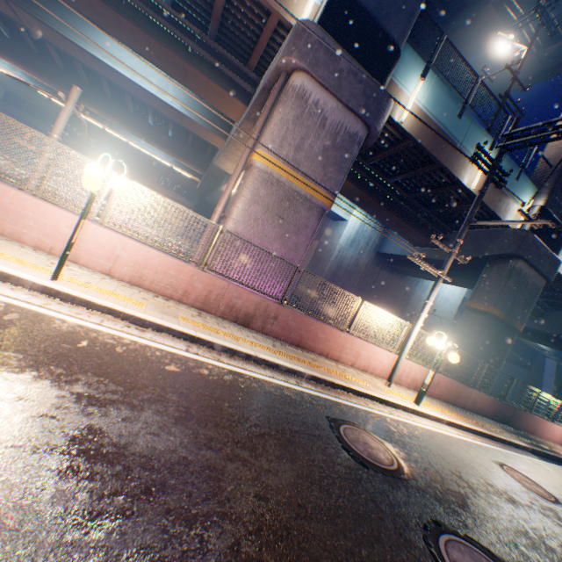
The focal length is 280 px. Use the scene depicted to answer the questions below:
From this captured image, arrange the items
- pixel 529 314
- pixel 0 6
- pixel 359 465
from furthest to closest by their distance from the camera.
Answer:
pixel 529 314 → pixel 0 6 → pixel 359 465

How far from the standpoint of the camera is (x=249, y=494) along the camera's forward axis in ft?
8.68

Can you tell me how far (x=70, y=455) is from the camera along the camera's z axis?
2.20m

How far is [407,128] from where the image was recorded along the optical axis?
1143cm

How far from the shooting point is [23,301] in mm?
4145

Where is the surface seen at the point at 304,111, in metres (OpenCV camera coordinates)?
(0.75, -5.46, 9.08)

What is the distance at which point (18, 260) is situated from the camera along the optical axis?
16.4 ft

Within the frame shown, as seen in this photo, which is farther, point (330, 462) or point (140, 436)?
point (330, 462)

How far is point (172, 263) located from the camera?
701 cm

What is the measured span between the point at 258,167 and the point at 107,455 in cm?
840

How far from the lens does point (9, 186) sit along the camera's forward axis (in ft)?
19.0

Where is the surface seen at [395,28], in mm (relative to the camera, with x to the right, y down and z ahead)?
(3967, -8739, 9727)

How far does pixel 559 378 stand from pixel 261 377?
61445mm

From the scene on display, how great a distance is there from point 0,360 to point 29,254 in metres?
3.79

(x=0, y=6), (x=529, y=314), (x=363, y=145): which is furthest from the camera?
(x=529, y=314)

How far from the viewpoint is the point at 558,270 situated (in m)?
17.0

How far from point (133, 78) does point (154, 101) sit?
1488mm

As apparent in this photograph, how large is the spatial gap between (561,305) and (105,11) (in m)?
33.3

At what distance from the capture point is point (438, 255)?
17.7m

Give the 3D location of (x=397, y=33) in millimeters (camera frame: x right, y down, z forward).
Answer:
(4050, -8604, 9781)

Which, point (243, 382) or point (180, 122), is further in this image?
point (180, 122)

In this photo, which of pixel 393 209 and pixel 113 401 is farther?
pixel 393 209

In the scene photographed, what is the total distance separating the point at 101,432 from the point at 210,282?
506 cm
